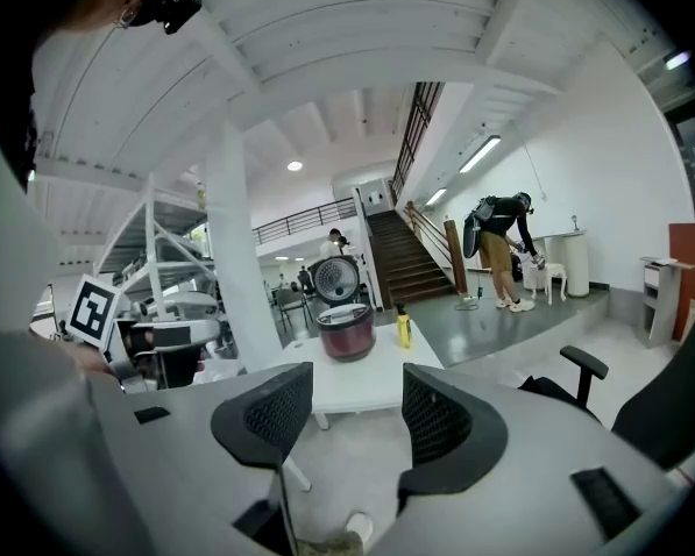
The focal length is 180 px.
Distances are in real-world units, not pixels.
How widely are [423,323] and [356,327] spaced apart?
1.704m

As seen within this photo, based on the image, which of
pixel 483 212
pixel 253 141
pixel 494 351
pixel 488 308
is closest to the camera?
pixel 494 351

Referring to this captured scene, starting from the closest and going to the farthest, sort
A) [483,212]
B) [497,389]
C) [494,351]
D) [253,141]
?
[497,389]
[494,351]
[483,212]
[253,141]

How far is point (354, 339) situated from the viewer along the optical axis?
0.640 meters

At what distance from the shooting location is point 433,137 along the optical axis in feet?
7.117

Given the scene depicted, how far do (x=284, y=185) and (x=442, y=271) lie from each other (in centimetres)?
631.3

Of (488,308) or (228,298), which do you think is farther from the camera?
(488,308)

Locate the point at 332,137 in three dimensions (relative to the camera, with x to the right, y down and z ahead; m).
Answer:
(-0.565, -4.944, 5.218)

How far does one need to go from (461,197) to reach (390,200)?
9.746 feet

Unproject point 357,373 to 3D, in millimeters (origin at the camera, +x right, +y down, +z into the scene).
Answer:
(38, 366, 617)

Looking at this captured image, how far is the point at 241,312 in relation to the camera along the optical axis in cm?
108.6

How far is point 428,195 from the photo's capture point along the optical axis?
4395 millimetres

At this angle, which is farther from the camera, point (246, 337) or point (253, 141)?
point (253, 141)

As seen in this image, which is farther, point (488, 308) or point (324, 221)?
point (324, 221)

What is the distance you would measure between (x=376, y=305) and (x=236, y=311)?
2.372 metres

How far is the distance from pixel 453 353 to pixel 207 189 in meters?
2.364

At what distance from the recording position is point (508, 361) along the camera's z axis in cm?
90.2

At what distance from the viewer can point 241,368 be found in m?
1.135

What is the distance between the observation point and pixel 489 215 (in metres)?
1.394

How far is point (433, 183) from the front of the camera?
146.32 inches

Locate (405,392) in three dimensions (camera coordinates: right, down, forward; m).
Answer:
(0.036, 0.071, 0.094)

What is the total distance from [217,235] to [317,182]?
6025 millimetres

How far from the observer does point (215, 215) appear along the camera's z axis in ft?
3.465
